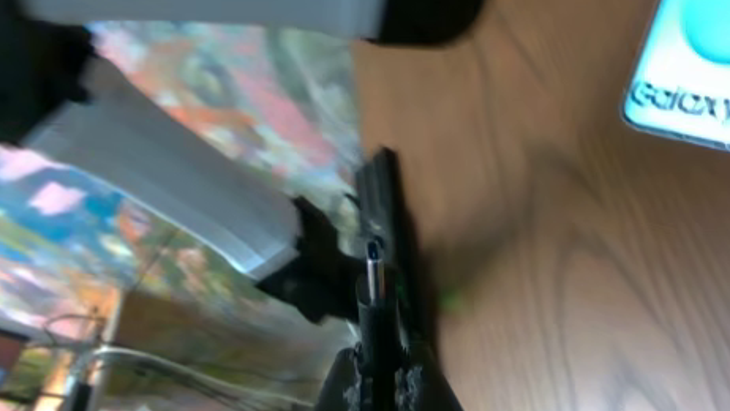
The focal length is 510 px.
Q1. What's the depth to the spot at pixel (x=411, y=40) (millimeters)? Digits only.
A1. 295

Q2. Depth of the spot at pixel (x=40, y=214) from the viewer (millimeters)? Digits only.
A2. 1283

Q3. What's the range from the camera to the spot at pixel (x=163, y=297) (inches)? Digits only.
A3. 61.6

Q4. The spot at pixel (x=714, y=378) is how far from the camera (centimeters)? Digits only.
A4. 29.2

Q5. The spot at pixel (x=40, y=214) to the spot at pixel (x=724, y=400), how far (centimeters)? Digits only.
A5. 142.8

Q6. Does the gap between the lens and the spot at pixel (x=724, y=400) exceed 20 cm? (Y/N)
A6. Y

